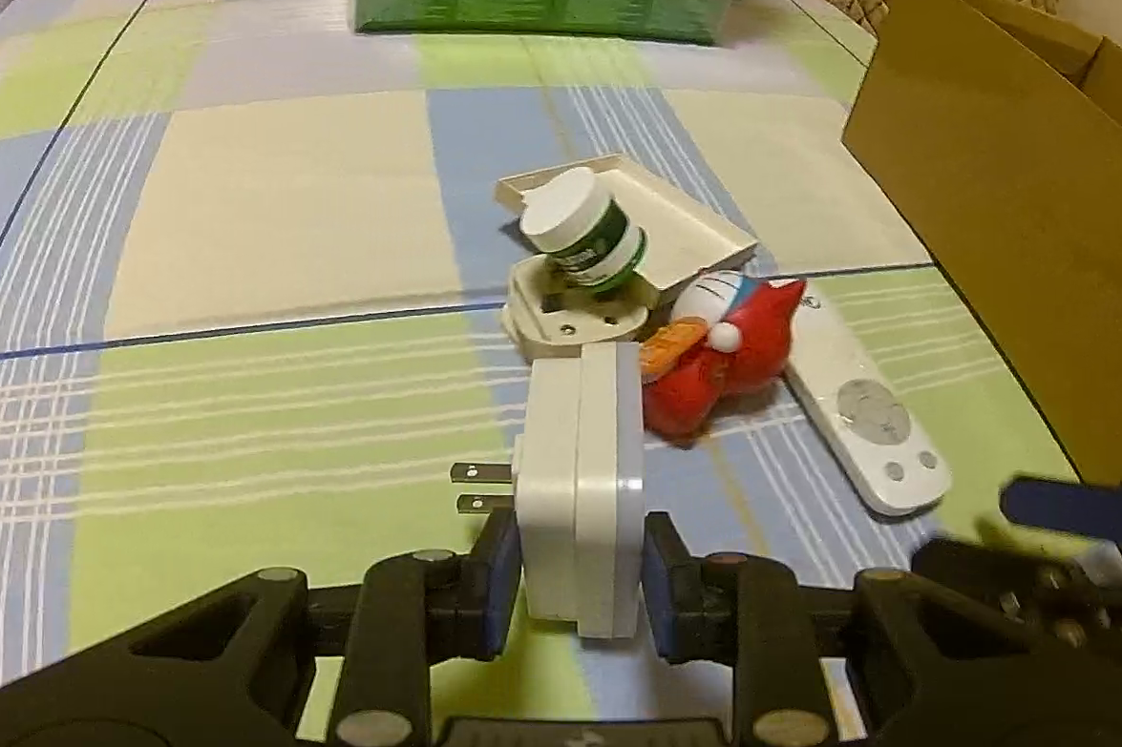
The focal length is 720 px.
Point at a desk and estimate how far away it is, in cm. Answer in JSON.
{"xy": [220, 225], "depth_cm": 28.1}
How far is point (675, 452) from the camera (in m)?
0.244
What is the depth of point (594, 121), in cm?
38.7
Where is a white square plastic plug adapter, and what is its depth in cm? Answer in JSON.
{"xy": [578, 487], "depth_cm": 13.7}
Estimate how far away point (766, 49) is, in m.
0.515
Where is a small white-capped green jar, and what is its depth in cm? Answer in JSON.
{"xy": [587, 230], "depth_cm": 22.9}
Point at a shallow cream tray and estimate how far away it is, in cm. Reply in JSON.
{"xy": [678, 225], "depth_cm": 32.9}
